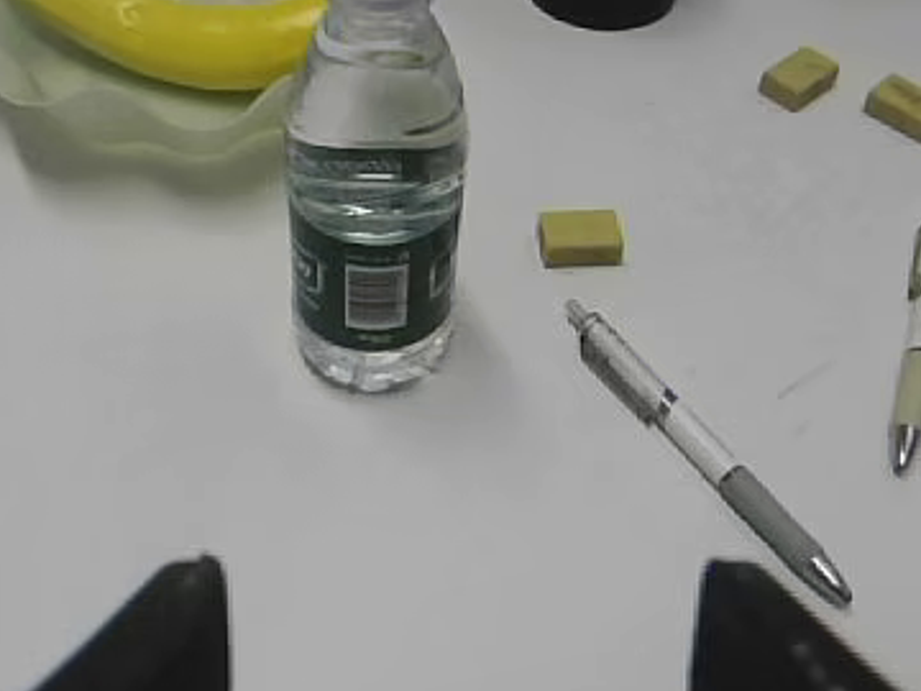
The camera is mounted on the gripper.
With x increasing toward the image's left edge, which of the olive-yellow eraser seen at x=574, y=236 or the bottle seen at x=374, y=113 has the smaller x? The olive-yellow eraser
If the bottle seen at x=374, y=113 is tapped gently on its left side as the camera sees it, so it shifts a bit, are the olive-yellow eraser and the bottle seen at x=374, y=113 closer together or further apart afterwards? Closer together
